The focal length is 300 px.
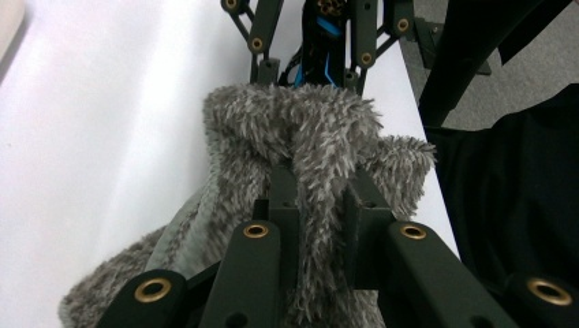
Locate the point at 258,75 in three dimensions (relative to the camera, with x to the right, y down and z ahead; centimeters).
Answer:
(-1.6, -4.5, 15.2)

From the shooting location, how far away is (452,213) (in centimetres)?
27.2

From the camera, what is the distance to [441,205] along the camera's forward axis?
191 millimetres

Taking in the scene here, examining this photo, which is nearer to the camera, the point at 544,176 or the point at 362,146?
the point at 362,146

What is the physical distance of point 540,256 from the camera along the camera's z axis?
0.730ft

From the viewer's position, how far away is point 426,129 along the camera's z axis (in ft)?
1.40

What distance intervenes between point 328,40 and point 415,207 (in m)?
0.10

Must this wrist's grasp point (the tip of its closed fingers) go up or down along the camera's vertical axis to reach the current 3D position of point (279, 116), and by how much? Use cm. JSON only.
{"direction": "up", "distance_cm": 2.2}

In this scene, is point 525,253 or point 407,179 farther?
point 525,253

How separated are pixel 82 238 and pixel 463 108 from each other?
1240 millimetres

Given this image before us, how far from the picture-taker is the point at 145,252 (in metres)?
0.13

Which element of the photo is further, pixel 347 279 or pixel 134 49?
pixel 134 49

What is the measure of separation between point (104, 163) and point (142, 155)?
0.02m

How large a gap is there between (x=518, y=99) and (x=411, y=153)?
1393 mm

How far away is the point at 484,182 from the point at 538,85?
1.30 m

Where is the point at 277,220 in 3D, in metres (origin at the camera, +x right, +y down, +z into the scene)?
(-0.003, 0.014, 0.073)

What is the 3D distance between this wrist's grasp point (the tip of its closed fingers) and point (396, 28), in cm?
9.1

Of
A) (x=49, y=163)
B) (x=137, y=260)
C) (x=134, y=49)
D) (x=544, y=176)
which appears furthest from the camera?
(x=544, y=176)

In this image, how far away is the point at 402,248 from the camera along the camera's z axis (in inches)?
2.48

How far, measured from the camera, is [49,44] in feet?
0.71

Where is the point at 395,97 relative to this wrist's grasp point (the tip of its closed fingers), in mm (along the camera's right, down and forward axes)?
(72, -59, 116)

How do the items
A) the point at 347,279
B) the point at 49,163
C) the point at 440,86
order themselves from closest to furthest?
the point at 347,279
the point at 49,163
the point at 440,86

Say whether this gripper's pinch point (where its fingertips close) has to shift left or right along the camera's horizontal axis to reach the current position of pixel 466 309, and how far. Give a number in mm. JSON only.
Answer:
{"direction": "right", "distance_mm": 18}

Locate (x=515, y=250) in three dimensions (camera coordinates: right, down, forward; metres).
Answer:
(0.177, 0.068, 0.231)

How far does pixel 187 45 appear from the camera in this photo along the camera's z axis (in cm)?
23.1

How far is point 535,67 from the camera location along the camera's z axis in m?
1.25

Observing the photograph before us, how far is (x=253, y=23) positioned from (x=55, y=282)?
163 mm
